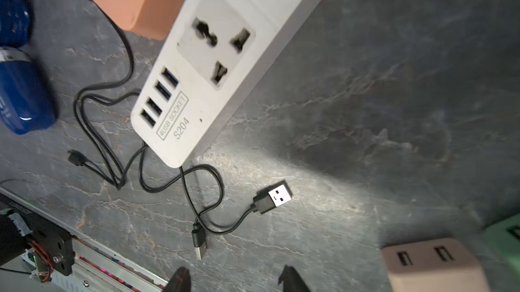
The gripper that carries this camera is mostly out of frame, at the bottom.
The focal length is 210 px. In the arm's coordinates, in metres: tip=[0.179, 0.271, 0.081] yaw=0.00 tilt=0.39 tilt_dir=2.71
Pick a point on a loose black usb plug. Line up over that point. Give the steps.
Loose black usb plug: at (274, 197)
Where the gripper would land: (268, 205)
Error right in the picture ≈ 0.003 m
Error up in the picture ≈ 0.006 m
Picture right, in the arm's axes = (cos(yaw), sin(yaw)) = (cos(0.00), sin(0.00)) = (1.000, 0.000)
Picture up, in the arm's axes = (-sin(yaw), cos(yaw)) = (0.000, 1.000)
Move = error right · picture right + error up · picture up = 0.003 · (1.000, 0.000) + 0.006 · (0.000, 1.000) = (0.003, 0.006) m
Target = tip + move = (0.179, 0.271) + (0.003, 0.006) = (0.182, 0.277) m
Distance to move = √(0.003² + 0.006²) = 0.007 m
Already lined up (within 0.02 m)? 0.007 < 0.02, so yes
